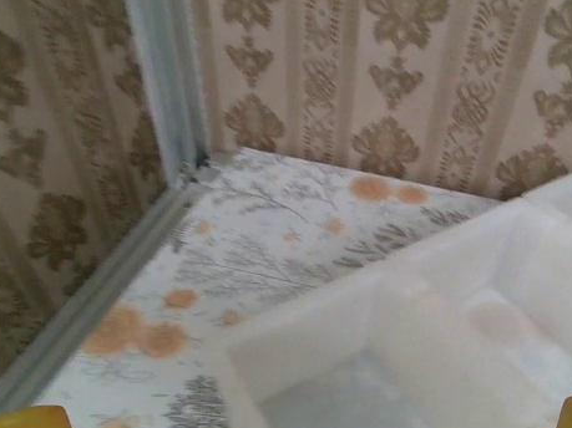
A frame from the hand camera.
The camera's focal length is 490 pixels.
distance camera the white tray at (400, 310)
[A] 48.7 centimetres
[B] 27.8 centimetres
B
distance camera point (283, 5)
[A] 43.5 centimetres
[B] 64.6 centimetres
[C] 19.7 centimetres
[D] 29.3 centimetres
A
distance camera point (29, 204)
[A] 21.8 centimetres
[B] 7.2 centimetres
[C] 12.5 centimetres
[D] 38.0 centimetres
D
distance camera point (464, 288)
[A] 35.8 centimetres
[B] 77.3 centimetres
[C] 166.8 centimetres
A
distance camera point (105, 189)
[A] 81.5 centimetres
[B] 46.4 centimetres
B
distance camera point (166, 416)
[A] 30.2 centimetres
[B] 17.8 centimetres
A
